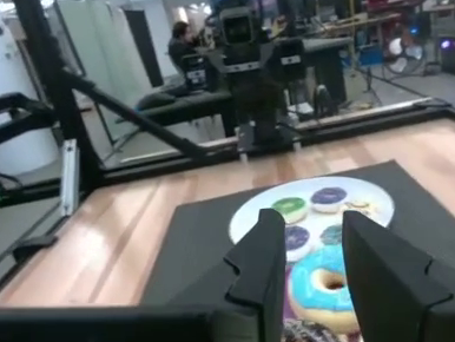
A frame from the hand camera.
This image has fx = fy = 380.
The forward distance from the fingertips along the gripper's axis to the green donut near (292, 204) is 35 centimetres.
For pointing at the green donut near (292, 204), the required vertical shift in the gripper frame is down.
